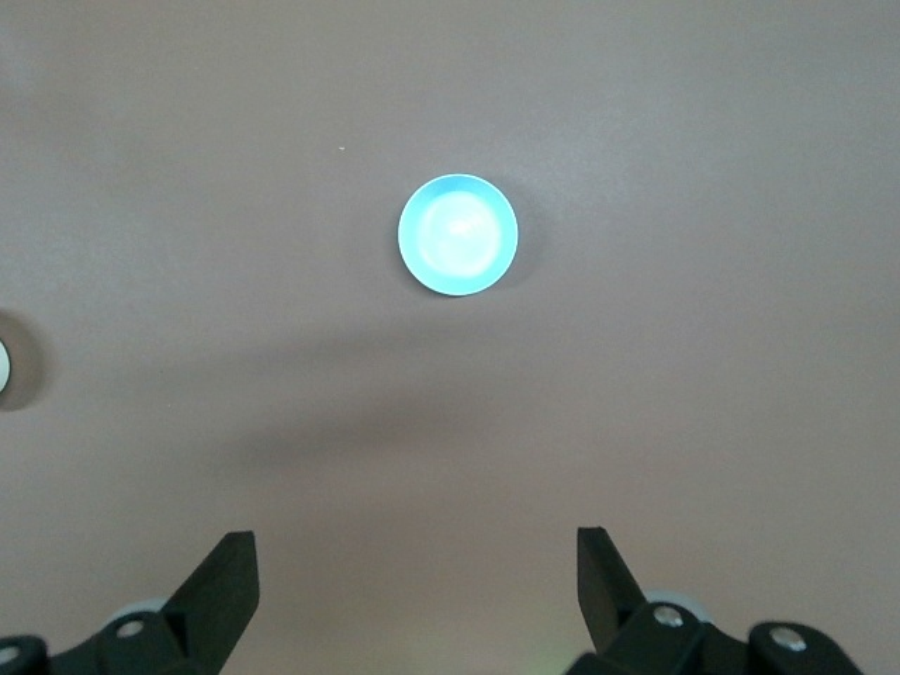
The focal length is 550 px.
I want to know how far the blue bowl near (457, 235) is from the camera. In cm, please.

~58.0 cm

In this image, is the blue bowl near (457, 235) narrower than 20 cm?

Yep

